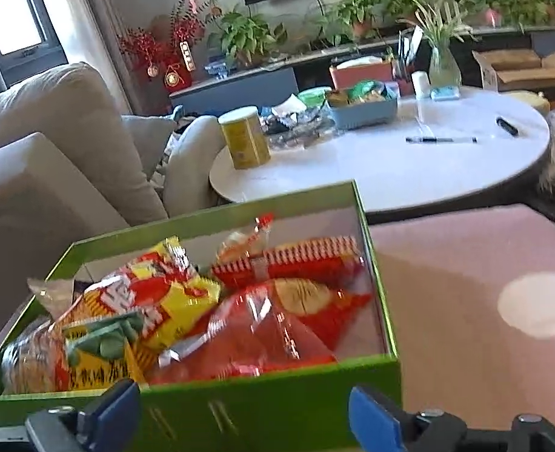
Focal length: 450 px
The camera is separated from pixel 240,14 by 216 cm.
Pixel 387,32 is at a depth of 219 cm.
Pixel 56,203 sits 50 cm from the camera.
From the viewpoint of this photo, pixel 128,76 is 222 cm away.
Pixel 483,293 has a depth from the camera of 30 cm.
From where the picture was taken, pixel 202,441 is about 23 cm away.
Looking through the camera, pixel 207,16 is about 219 cm away.
